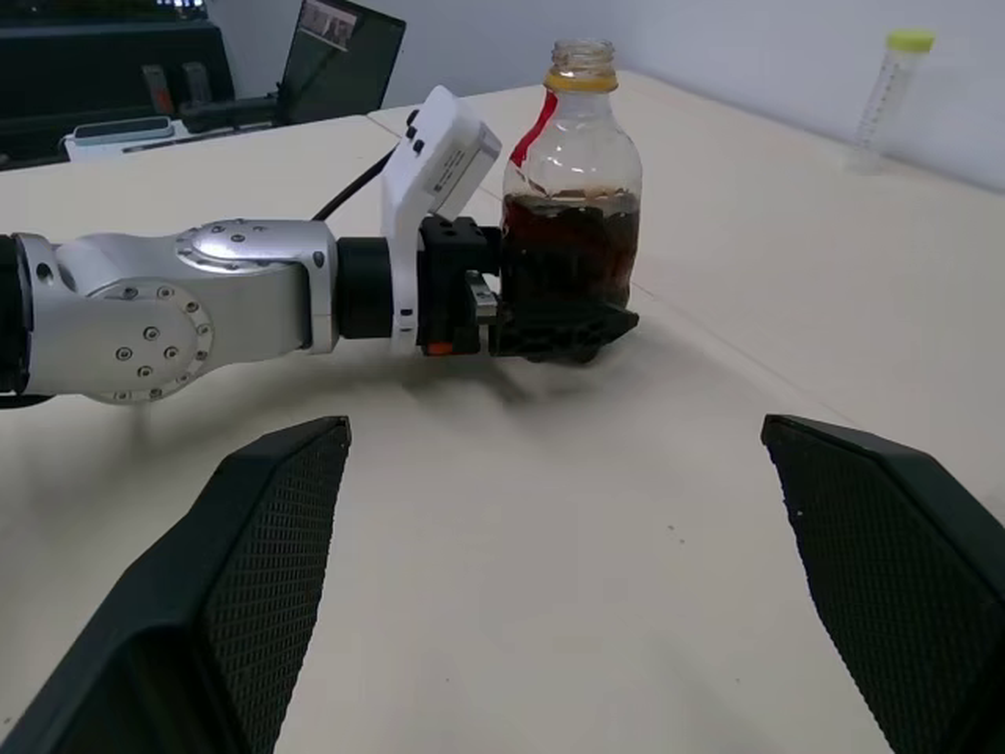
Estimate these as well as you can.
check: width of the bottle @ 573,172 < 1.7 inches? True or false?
false
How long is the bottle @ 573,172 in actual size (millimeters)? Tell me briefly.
Along its longest axis, the bottle @ 573,172 measures 111 millimeters.
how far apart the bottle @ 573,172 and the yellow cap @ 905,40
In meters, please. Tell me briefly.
As the crow flies, the bottle @ 573,172 to the yellow cap @ 905,40 is 0.432 meters.
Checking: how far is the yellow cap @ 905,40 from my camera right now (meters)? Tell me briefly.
In this image, the depth of the yellow cap @ 905,40 is roughly 0.511 meters.
